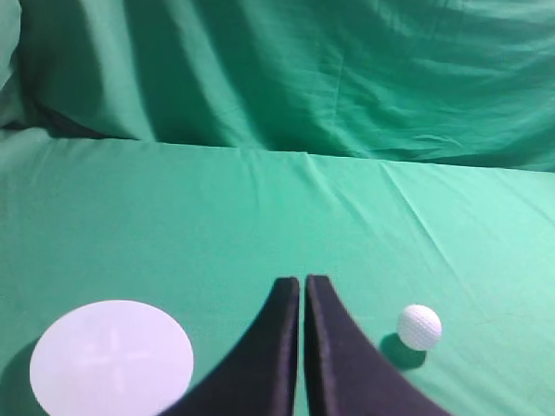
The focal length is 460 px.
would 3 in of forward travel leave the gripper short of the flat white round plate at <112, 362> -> yes
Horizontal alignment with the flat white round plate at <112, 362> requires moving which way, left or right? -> Easy: left.
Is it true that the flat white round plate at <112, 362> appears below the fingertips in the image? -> Yes.
